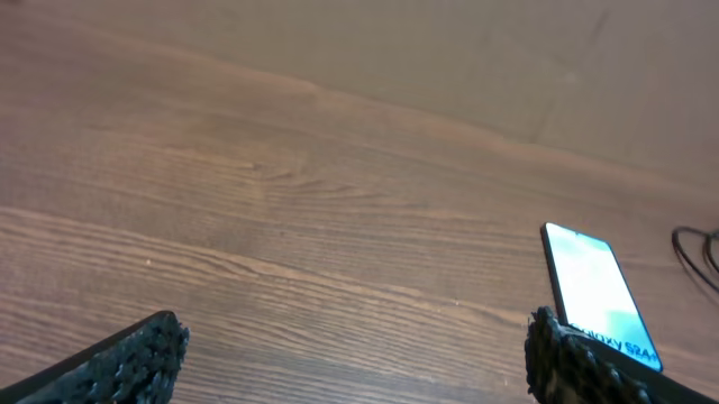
I need to move sideways to line up with the phone, and the move is 21.5 cm right.
Moving straight along its axis, the tool tip reaches the level of the phone after 19.3 cm.
